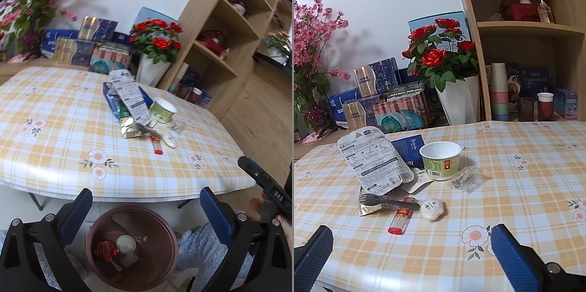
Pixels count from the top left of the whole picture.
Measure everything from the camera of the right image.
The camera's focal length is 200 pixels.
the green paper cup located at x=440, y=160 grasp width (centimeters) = 7.2
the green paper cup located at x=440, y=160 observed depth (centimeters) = 36.8
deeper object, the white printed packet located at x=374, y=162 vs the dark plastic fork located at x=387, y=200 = white printed packet
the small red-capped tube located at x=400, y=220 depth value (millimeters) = 317
